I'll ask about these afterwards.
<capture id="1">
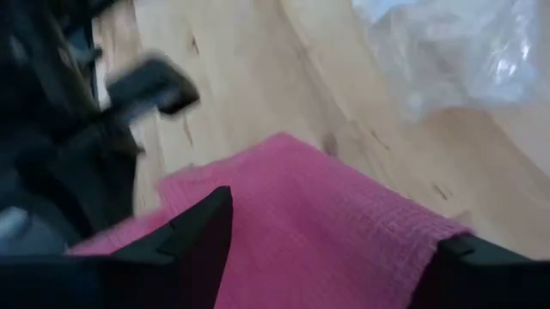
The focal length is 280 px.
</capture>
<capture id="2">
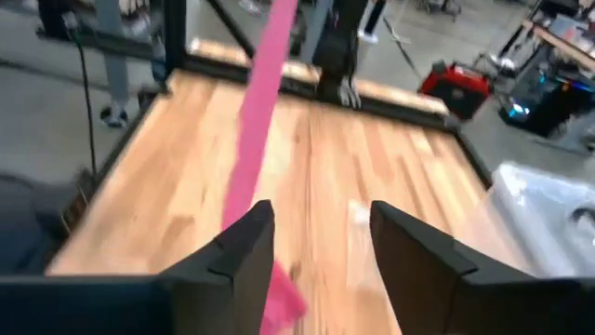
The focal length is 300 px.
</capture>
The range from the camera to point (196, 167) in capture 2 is 49.8 centimetres.
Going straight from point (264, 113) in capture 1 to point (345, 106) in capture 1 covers 8.9 centimetres.
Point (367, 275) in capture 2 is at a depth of 43.6 centimetres.
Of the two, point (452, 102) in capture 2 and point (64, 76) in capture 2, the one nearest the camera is point (64, 76) in capture 2.
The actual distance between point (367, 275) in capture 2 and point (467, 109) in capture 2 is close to 272.7 centimetres.
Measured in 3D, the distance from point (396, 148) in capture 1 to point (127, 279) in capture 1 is 24.5 centimetres.
